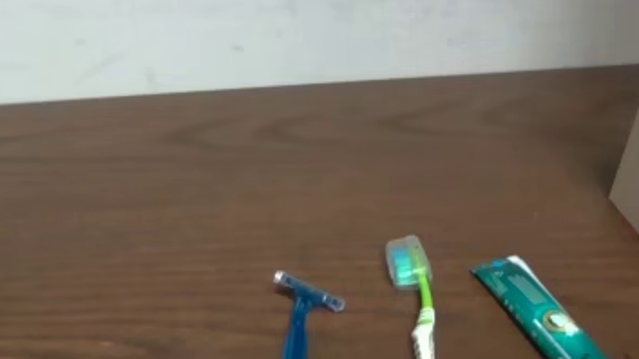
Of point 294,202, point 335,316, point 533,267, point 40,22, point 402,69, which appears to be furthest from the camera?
point 402,69

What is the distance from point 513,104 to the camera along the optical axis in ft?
1.929

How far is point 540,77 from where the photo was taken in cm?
64.6

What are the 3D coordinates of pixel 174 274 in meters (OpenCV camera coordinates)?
(-0.093, 0.061, 0.369)

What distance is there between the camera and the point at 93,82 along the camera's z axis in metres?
0.582

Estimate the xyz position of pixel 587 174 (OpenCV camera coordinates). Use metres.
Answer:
(0.211, -0.003, 0.481)

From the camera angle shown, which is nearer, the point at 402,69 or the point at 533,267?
the point at 533,267

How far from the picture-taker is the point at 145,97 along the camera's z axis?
1.962 feet

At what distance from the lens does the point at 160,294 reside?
0.354 metres

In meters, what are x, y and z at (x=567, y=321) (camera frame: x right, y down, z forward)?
(0.130, 0.075, 0.317)

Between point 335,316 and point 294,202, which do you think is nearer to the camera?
point 335,316

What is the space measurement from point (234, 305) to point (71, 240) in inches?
5.35

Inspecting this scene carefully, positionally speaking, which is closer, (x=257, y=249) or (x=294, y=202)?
(x=257, y=249)

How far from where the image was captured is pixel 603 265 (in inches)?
15.17

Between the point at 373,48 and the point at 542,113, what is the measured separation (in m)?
0.175

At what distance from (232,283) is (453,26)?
38.2 cm

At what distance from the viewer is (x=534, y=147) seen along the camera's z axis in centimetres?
51.7

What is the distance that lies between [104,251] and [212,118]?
203mm

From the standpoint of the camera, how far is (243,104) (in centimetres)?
58.3

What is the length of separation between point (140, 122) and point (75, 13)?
0.120 metres

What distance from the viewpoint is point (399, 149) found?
511mm

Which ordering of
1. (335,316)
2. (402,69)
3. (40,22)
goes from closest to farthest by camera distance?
(335,316) < (40,22) < (402,69)

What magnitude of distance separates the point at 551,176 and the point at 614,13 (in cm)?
26.2
